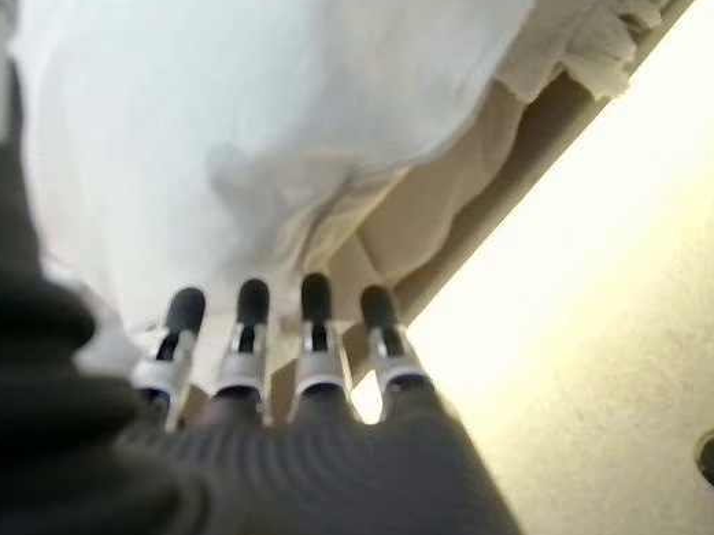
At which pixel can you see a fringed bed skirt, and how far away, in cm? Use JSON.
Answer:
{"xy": [589, 17], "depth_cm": 29.9}

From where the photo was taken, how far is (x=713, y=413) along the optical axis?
42.8cm

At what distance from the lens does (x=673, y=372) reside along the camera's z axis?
17.49 inches

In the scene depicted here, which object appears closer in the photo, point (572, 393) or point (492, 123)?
point (492, 123)

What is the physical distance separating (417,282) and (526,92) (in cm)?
17.5

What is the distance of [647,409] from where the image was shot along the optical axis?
0.450 m

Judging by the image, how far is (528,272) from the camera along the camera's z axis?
506 mm

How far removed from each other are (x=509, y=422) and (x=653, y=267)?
0.691ft

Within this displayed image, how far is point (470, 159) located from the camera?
0.350 meters

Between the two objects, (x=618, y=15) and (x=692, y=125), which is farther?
(x=692, y=125)

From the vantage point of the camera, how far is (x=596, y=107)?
348 mm

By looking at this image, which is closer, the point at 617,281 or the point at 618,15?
the point at 618,15

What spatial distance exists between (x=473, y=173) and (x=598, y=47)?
0.382 feet

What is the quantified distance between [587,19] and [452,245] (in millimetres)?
185

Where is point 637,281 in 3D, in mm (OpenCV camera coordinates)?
(272, 10, 467)

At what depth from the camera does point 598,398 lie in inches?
18.43

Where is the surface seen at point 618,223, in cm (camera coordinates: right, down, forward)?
(26.5, -4.8, 47.8)

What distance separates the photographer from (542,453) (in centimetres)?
48.4
